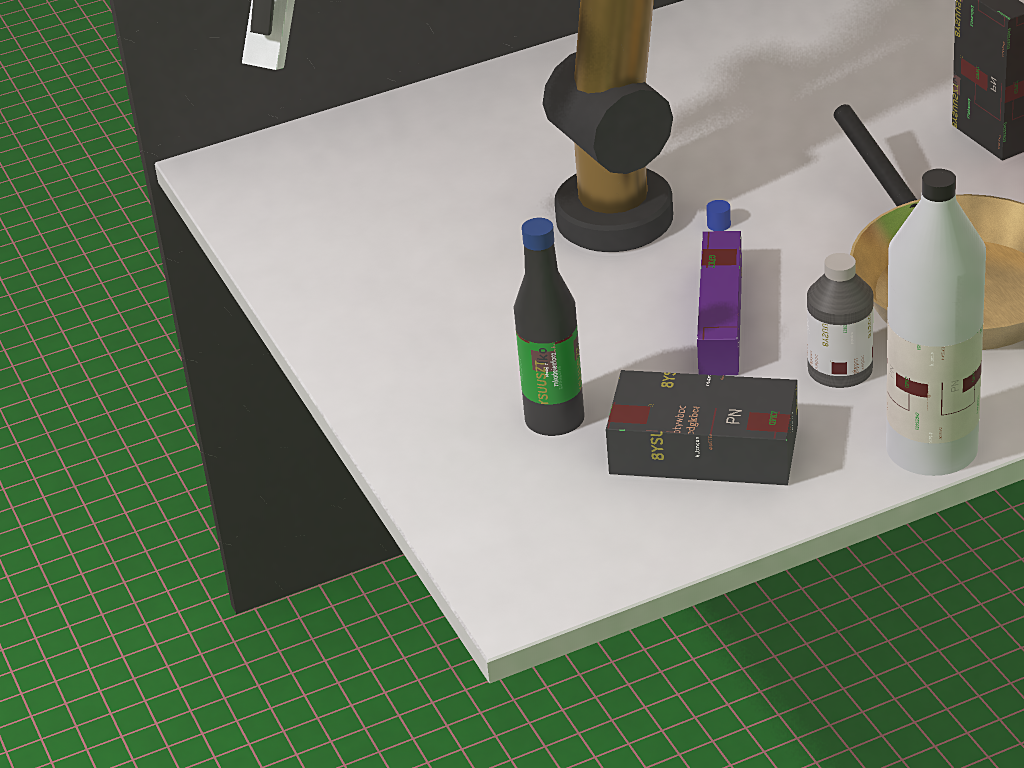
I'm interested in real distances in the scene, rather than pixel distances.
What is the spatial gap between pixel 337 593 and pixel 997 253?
3.713 feet

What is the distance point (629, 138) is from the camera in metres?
2.70

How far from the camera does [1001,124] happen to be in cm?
282.6

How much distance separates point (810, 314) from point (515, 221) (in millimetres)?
439

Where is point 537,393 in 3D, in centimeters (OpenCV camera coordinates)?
(2.5, 0.9, 250.6)

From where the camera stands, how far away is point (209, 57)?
2946mm

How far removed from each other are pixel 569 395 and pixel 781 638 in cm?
90.8

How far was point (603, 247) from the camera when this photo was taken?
276.7 cm

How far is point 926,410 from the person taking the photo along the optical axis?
2394 mm

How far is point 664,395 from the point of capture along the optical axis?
2479 millimetres

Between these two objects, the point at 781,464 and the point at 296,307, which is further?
the point at 296,307

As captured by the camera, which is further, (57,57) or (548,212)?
(57,57)

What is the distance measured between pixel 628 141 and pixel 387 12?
0.45 m

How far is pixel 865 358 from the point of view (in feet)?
8.35

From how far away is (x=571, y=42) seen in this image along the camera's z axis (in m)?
3.13

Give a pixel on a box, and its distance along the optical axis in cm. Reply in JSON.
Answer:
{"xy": [720, 303], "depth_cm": 260.7}

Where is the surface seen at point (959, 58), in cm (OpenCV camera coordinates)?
(49.9, -36.3, 285.3)

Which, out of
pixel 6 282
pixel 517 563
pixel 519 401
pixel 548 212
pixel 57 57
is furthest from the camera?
pixel 57 57
